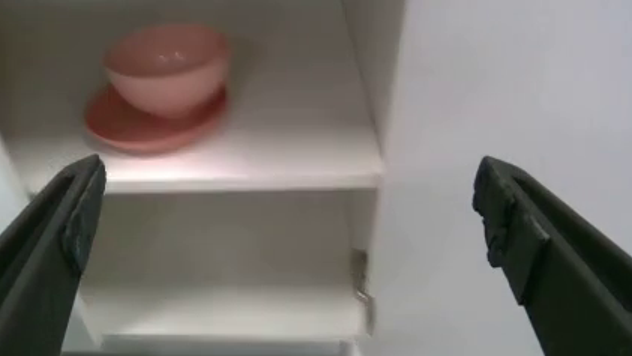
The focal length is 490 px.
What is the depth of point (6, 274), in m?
0.087
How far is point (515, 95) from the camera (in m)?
0.245
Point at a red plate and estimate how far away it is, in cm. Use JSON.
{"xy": [126, 128], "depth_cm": 53.6}
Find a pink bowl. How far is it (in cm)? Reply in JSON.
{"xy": [182, 84], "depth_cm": 50.6}
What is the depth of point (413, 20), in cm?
35.3
